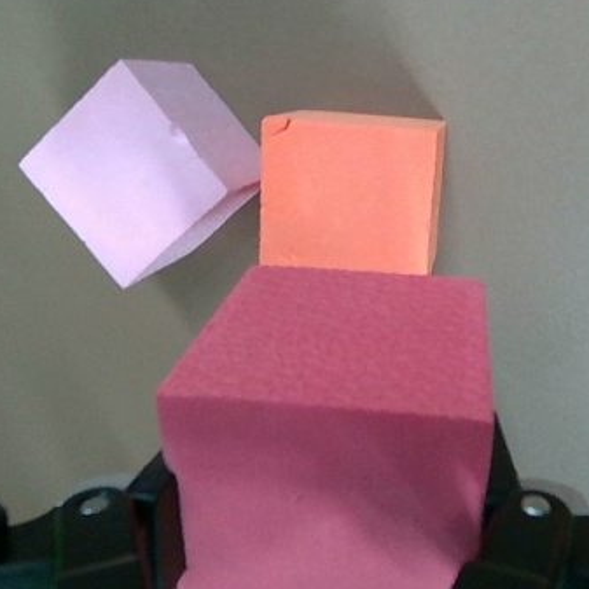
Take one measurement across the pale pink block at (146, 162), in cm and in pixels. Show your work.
True size ≈ 7.9 cm
Edges: (70, 228), (220, 100)
Size in the image = √((220 - 70)² + (228 - 100)²) = 197 px
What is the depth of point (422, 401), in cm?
11.7
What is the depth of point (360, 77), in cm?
28.7
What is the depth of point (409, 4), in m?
0.279
